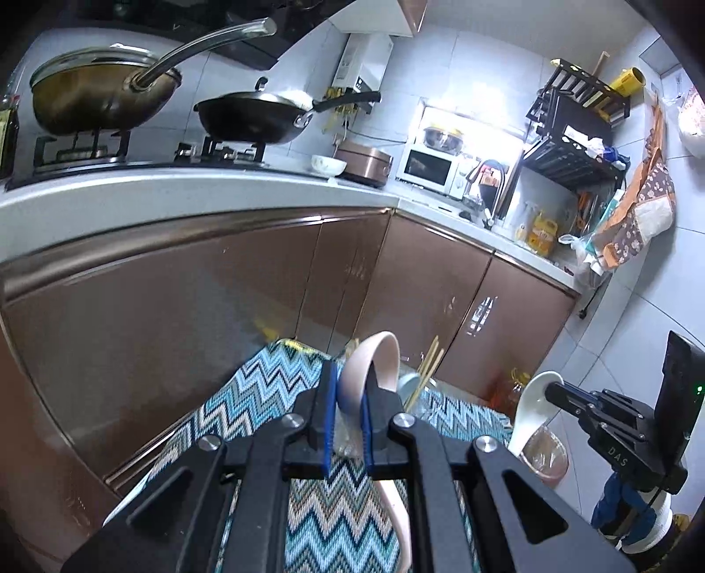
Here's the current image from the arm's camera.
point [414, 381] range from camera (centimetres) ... 36.7
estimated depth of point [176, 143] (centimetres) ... 62.6
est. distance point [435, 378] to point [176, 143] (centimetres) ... 145.0
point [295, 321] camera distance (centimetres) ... 65.9
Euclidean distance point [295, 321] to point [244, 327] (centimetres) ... 21.0
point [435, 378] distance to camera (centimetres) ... 123.7
